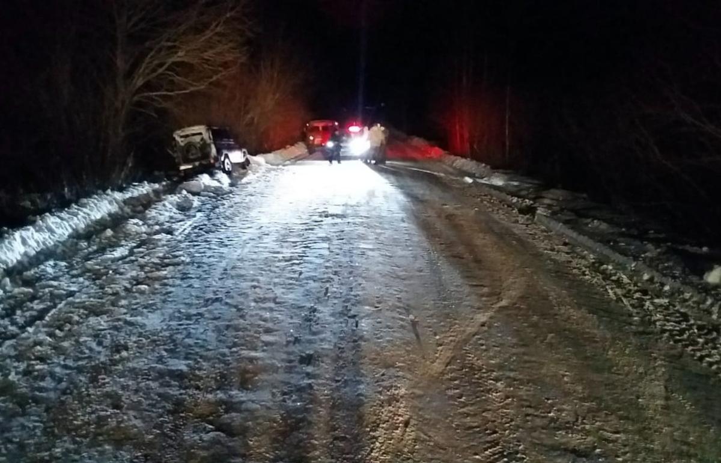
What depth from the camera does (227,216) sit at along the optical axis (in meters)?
14.8

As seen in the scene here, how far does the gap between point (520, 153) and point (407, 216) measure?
18640 mm

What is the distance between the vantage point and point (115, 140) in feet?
73.8

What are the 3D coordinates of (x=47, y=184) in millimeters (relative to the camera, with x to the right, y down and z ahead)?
(-8060, -1213, 19109)

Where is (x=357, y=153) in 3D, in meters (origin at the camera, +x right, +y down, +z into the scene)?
(-0.14, -3.41, 32.28)

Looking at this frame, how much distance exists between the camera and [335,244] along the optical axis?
12094 millimetres

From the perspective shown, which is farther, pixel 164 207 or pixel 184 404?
pixel 164 207

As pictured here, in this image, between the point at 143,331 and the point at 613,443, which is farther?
the point at 143,331

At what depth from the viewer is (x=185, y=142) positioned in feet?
82.0

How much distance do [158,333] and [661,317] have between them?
19.6 ft

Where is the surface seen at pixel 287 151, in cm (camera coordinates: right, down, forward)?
(-423, -465, 4306)

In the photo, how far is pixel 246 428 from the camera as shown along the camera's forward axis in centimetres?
579

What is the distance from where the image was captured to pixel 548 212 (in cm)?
1652

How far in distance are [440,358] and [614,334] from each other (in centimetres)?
230

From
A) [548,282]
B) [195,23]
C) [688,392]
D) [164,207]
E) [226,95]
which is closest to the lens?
[688,392]

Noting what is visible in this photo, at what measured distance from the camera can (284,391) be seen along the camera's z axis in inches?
255

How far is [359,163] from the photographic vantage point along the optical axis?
3167cm

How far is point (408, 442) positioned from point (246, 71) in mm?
40263

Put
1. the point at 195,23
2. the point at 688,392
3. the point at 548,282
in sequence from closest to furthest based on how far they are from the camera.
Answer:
the point at 688,392
the point at 548,282
the point at 195,23

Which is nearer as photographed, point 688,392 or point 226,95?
point 688,392

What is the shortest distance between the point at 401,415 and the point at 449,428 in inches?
16.1

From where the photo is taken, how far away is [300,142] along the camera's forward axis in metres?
52.5

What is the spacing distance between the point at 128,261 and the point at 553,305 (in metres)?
6.06
